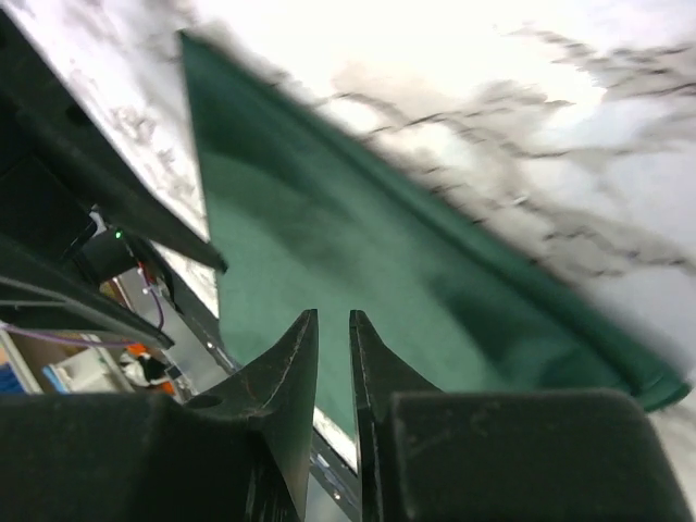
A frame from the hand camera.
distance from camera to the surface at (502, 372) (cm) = 17
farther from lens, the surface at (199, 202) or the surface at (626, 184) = surface at (199, 202)
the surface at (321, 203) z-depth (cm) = 20
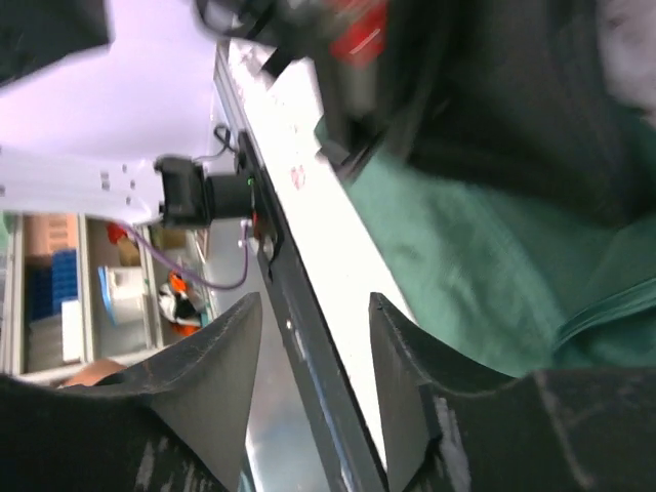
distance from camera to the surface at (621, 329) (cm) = 15
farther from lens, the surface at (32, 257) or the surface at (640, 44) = surface at (32, 257)
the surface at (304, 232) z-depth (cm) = 42
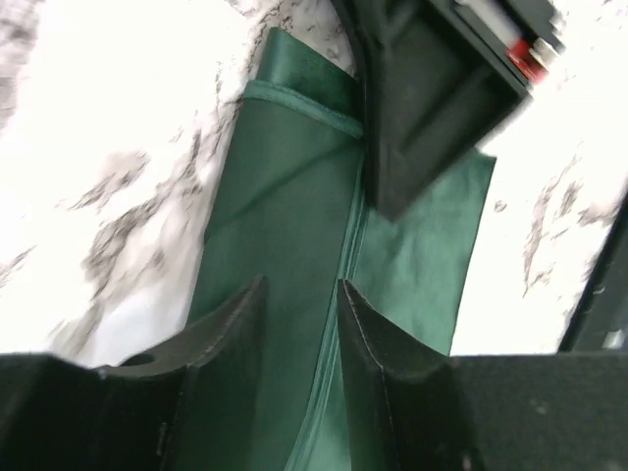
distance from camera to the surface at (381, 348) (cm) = 8
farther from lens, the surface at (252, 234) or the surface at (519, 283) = surface at (519, 283)
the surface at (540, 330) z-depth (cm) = 29
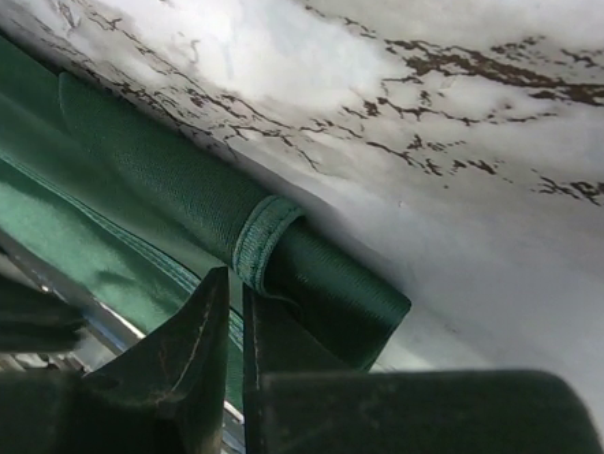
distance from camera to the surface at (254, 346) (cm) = 9
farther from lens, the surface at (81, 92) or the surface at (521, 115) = surface at (81, 92)
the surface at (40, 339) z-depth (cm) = 12
